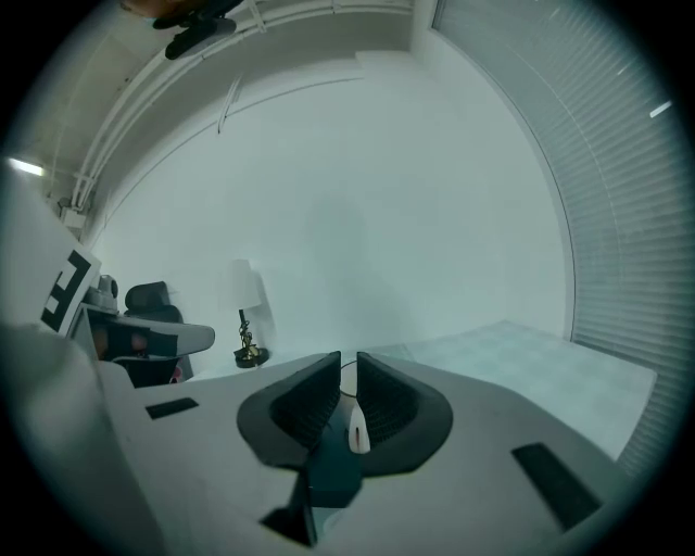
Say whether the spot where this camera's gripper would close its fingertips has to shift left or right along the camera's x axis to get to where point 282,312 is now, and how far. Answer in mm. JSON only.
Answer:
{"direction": "left", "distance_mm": 240}

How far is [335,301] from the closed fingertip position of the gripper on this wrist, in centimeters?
48.1

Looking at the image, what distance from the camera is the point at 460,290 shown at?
0.553 metres

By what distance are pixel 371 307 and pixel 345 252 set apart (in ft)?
0.719

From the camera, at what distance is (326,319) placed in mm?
585

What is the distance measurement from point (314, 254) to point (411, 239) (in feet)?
1.173

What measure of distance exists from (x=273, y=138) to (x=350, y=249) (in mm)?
681

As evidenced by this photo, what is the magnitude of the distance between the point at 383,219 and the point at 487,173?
0.569m

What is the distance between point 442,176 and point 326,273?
2.021ft

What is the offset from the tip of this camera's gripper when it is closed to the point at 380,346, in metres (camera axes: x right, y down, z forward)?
(0.128, 0.210, 0.459)

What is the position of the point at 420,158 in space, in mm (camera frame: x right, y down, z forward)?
(308, -491, 571)

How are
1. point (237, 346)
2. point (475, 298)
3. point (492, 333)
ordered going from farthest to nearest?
point (237, 346)
point (475, 298)
point (492, 333)

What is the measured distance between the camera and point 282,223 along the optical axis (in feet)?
1.980

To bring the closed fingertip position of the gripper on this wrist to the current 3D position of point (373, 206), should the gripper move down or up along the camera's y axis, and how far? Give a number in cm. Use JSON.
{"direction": "up", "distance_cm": 30.6}

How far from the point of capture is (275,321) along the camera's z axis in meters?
0.599

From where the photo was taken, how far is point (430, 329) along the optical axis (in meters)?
0.558

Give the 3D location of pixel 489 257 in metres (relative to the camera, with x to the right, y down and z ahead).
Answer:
(0.576, -0.069, 0.545)

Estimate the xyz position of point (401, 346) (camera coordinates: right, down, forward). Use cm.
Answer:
(19.0, 25.5, 53.9)

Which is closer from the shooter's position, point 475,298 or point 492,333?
point 492,333

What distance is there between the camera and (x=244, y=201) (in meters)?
0.619

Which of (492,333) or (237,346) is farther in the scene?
(237,346)

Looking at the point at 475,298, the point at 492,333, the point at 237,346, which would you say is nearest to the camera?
the point at 492,333

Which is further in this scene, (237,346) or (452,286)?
(237,346)

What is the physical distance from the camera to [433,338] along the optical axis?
555mm

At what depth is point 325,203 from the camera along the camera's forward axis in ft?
1.946

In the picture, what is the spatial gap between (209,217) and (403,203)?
882 millimetres

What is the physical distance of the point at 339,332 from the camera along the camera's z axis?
0.581 metres
